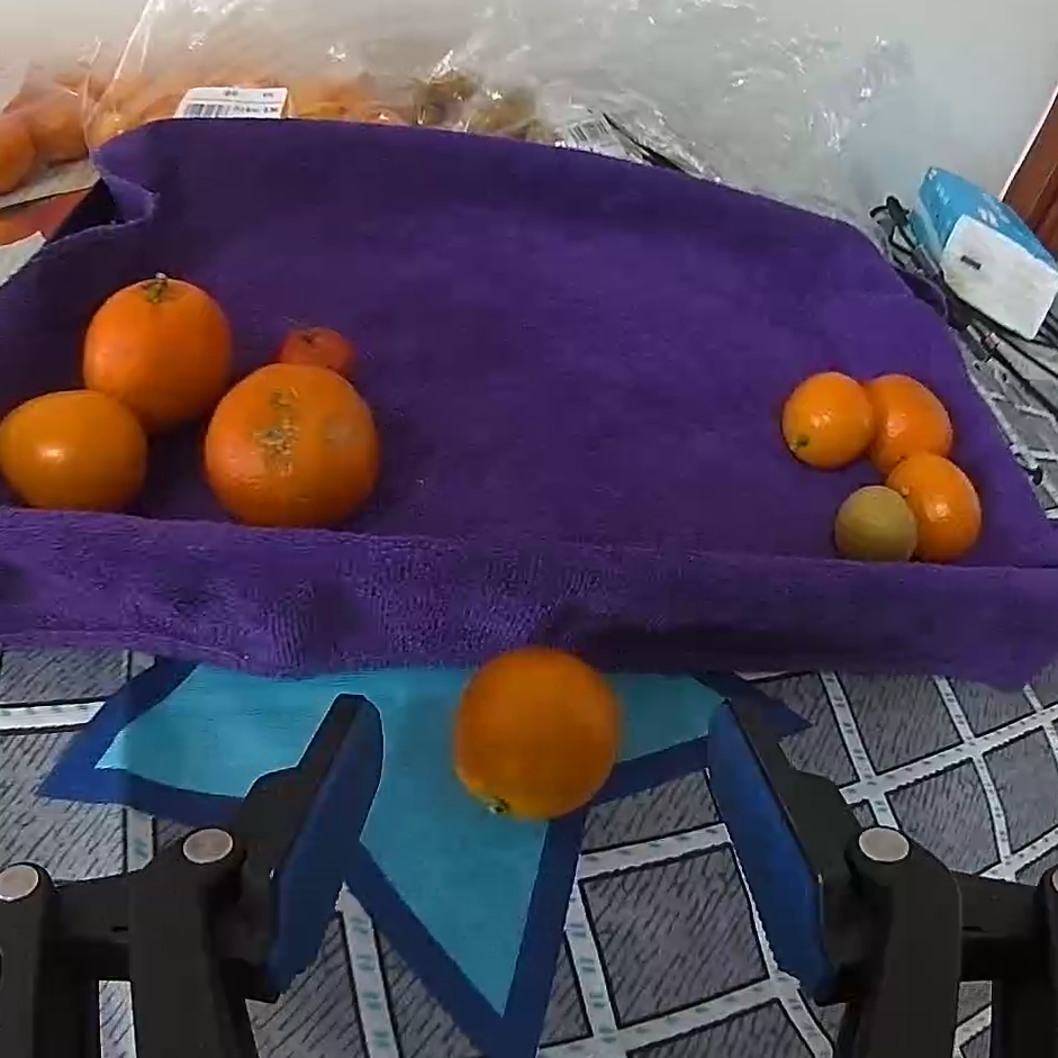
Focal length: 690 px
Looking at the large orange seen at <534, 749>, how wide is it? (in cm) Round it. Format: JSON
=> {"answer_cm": 3}
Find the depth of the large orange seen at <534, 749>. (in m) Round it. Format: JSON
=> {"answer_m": 0.12}
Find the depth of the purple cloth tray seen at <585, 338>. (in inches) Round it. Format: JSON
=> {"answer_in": 9}
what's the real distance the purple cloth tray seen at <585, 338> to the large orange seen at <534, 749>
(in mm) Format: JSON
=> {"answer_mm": 152}
